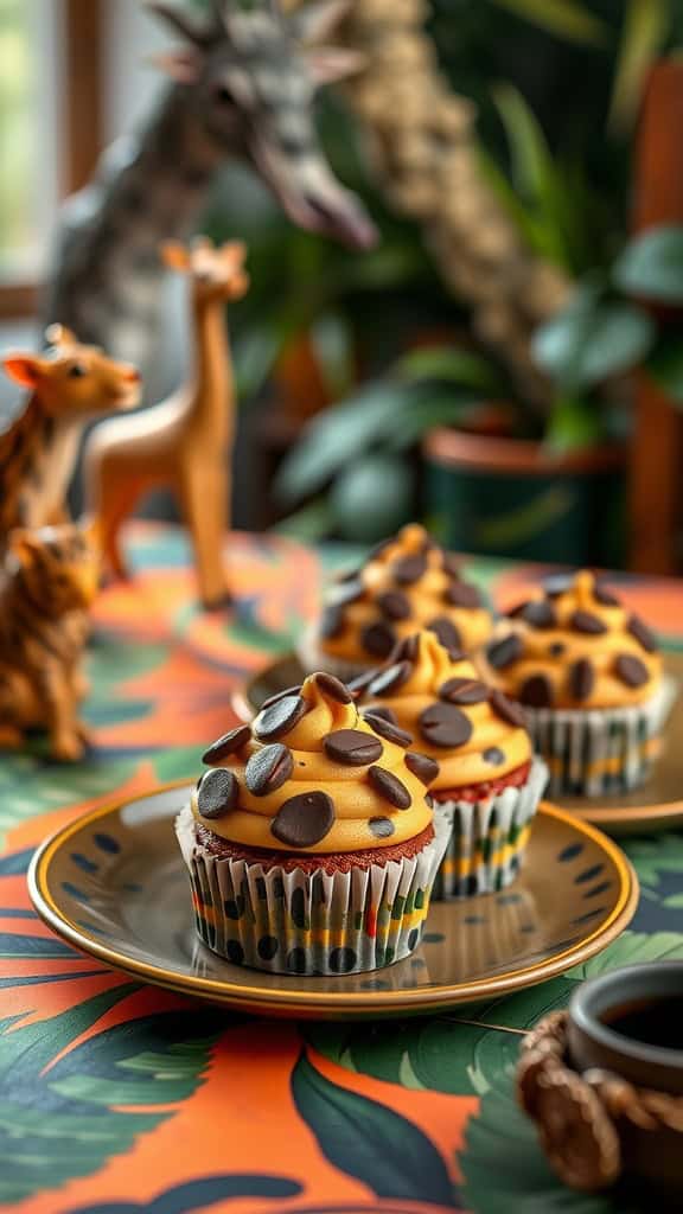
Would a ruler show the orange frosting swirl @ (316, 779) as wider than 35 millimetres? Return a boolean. true
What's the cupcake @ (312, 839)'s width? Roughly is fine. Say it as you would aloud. seventy-six millimetres
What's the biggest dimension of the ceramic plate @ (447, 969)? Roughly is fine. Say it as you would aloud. one hundred seventy-two millimetres
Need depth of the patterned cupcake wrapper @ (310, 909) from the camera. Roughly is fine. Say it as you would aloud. six hundred eighty-two millimetres
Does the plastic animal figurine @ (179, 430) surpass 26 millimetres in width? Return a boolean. true
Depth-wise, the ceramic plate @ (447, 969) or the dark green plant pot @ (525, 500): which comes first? the ceramic plate
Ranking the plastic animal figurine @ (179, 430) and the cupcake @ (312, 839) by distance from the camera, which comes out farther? the plastic animal figurine
